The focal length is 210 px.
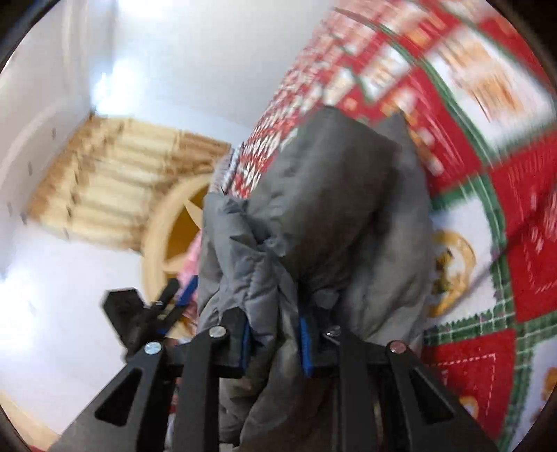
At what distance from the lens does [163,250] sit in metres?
1.39

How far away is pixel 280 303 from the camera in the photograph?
0.09 meters

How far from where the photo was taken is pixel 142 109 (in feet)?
5.93

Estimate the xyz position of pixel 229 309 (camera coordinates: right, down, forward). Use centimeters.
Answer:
(-1.8, 3.2, 9.1)

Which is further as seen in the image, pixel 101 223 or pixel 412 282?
pixel 101 223

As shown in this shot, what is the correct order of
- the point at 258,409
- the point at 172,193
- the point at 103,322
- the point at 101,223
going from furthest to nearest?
1. the point at 172,193
2. the point at 101,223
3. the point at 103,322
4. the point at 258,409

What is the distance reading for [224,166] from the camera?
1.52 meters

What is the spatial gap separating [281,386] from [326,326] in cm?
3.5

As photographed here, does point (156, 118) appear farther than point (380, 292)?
Yes

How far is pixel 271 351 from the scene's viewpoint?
84 millimetres

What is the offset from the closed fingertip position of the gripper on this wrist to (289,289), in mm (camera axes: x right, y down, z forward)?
(7, -12, -33)

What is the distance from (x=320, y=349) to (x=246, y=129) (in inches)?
99.30

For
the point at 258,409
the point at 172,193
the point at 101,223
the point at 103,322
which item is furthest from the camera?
the point at 172,193

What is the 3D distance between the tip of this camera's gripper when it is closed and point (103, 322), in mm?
1401

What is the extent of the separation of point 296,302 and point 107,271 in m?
1.52

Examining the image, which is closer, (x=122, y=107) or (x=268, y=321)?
(x=268, y=321)

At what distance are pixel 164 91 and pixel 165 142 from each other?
0.82 metres

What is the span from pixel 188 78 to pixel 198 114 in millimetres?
467

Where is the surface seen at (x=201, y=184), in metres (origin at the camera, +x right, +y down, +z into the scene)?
(-0.580, -0.434, 1.681)

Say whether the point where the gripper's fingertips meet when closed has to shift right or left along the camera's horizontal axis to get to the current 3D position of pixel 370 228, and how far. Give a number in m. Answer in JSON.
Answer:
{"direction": "right", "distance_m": 0.054}

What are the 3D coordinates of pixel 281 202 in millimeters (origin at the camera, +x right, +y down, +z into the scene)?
(5, -16, 103)

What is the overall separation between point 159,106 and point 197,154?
3.196 feet

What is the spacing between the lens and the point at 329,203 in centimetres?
9.8

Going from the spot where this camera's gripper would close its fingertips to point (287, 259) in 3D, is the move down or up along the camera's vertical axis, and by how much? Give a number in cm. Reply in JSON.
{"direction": "up", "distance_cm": 2.6}

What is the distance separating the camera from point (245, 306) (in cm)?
8.9

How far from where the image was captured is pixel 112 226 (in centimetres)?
123.2

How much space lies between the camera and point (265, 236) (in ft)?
0.36
